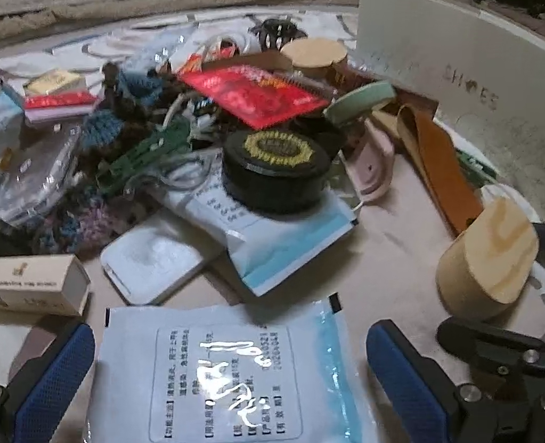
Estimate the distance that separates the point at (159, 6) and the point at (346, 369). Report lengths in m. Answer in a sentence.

The distance of the point at (159, 6) from the point at (346, 369) is about 0.861 meters.

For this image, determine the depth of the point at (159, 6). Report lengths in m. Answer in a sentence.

In camera coordinates, the point at (159, 6) has a depth of 0.659 meters.

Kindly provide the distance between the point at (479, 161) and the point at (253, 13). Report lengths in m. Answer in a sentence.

In the real scene, the point at (479, 161) and the point at (253, 13) are separated by 0.433 meters, point to point.

